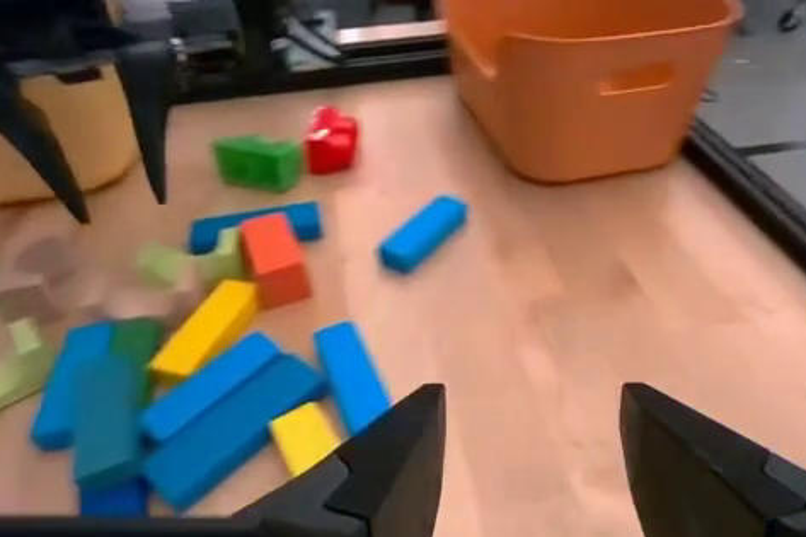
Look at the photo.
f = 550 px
[request] Could you tell me whether the green block seen at 259,162 would fit into a gap 2 centimetres wide?
[reply] nope
[request] Need to know how long the green block seen at 259,162 is before moving on. Roughly is fine. Spell it out.
[reply] seven centimetres
[request] How much distance lies between the green block seen at 259,162 and the blue block seen at 433,224, point to point? Roughly is fine. Spell it out.
[reply] sixteen centimetres
[request] Need depth of the blue block seen at 433,224 from the camera. Roughly is fine. Spell it out.
[reply] thirty-nine centimetres
